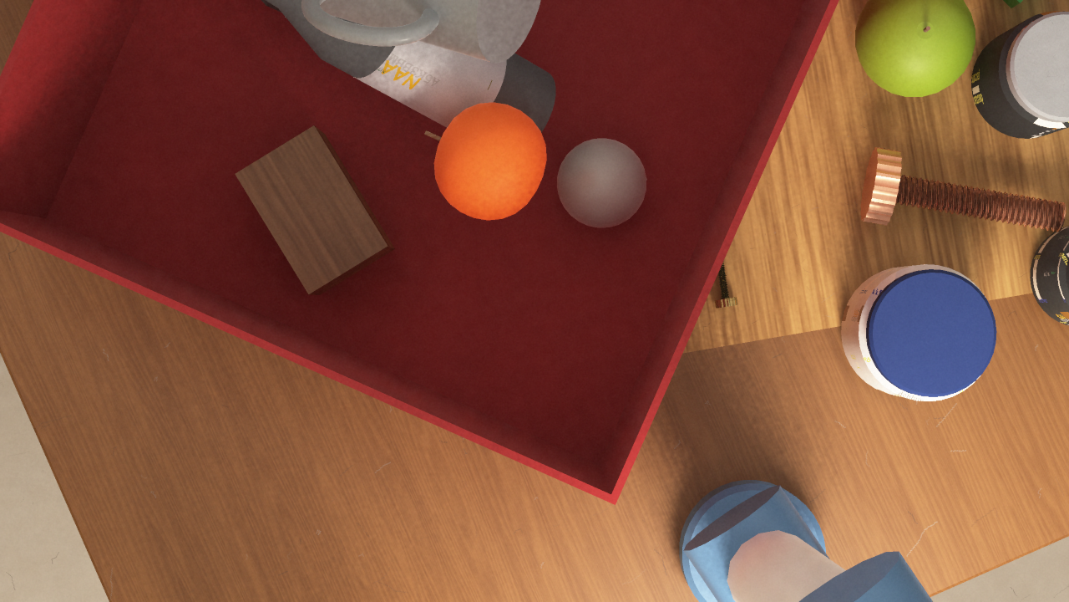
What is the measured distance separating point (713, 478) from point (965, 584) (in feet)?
3.219

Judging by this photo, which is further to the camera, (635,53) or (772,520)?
(635,53)

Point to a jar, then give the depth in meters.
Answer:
[919, 332], 1.260 meters

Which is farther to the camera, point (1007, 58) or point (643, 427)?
point (1007, 58)

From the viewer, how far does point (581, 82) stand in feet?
4.455

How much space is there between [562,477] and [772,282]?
0.281m

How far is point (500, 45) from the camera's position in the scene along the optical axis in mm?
1136

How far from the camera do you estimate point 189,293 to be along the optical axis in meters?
1.256

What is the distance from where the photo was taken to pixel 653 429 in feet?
4.463

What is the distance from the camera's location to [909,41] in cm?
129.2

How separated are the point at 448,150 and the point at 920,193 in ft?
1.033

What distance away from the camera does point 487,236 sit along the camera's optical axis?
135.8cm

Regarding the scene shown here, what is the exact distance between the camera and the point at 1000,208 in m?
1.326

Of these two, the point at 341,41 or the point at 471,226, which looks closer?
the point at 341,41

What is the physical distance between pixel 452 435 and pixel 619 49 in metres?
0.272

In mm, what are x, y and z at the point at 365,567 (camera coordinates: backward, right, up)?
(-1360, -110, -172)

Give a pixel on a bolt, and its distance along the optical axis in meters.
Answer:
[948,197], 1.328 meters

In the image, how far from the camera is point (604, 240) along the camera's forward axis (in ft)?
4.454

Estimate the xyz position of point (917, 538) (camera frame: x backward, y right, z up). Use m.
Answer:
(-1.360, 0.248, -0.153)
